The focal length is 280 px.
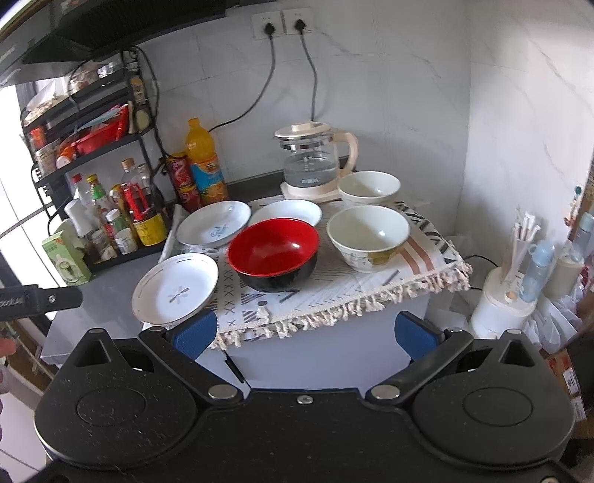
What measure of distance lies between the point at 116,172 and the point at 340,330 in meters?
0.80

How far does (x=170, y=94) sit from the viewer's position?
2.098ft

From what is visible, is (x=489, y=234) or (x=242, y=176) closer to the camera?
(x=242, y=176)

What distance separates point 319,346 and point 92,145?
2.412 feet

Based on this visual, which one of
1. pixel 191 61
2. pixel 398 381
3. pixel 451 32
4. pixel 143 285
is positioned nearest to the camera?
pixel 398 381

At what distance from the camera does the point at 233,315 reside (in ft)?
1.55

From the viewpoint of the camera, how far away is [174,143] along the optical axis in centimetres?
72.7

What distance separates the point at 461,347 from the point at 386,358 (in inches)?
27.97

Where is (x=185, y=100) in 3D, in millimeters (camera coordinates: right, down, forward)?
(-342, -422, 664)

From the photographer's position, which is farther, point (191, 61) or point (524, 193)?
point (524, 193)

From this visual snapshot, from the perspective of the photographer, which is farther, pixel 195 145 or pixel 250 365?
pixel 195 145

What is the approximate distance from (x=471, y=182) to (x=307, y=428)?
1.28 meters

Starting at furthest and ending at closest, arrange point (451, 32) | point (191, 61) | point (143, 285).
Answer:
point (451, 32), point (191, 61), point (143, 285)

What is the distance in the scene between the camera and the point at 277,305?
48.3cm

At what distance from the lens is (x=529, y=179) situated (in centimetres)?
72.0

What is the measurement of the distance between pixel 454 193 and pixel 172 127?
45.96 inches

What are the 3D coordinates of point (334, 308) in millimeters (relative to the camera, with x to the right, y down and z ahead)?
(55, 108, 479)

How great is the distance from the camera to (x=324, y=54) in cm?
68.5

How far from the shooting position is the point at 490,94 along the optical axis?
750 millimetres

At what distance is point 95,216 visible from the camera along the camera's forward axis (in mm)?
641

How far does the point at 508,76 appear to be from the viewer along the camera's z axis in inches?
24.85

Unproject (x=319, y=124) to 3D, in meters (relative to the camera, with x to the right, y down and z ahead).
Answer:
(0.041, -0.333, 0.699)

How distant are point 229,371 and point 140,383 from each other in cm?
59.6
